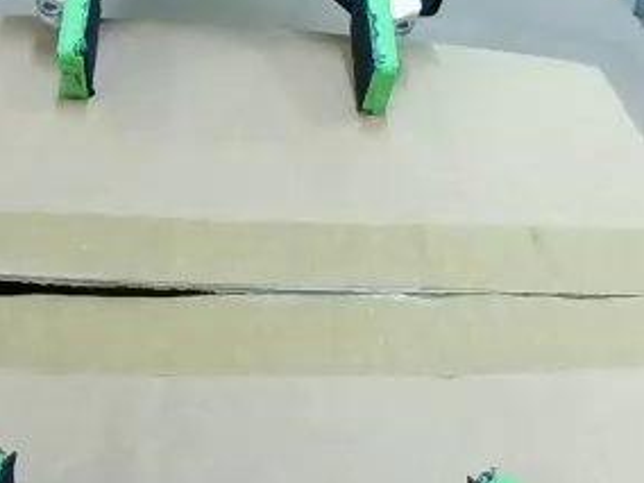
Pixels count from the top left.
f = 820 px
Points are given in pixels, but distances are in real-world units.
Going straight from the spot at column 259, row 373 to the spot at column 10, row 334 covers 55 millimetres.
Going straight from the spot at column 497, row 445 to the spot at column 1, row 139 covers 153 millimetres.
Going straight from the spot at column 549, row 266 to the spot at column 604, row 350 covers 29 millimetres.
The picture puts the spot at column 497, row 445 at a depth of 161 millimetres.
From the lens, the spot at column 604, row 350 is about 189 millimetres away.
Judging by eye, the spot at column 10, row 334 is 167 millimetres from the camera.
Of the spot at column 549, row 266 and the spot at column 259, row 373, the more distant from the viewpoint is the spot at column 549, row 266.
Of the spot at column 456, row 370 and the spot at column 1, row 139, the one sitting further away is the spot at column 1, row 139.
